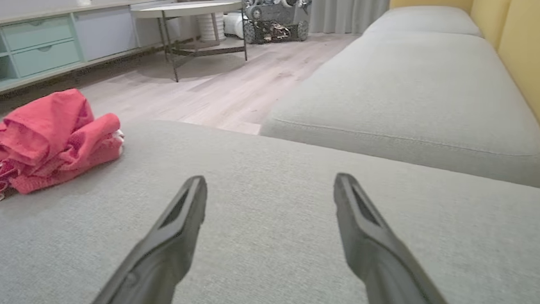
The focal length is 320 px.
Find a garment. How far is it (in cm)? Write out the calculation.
Position in the image: (45, 143)
Edges: (27, 104), (61, 183)
Span in the image = √((61 - 27)² + (183 - 104)²) = 86 px
True span ≈ 11.5 cm
Distance from the camera = focal length · true span / span in the image = 320 · 11.5 / 86 = 42.8 cm
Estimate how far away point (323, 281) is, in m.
0.259
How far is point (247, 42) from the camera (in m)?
3.411
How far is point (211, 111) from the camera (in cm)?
167.9
